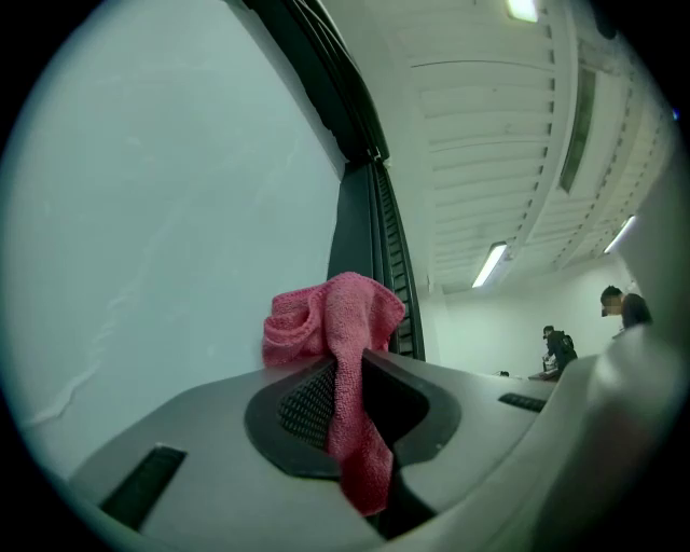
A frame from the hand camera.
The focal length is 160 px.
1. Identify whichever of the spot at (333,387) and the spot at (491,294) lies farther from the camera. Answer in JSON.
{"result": "spot at (491,294)"}
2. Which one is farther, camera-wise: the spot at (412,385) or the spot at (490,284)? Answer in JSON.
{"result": "spot at (490,284)"}
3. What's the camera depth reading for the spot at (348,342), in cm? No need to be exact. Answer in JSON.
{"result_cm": 10}
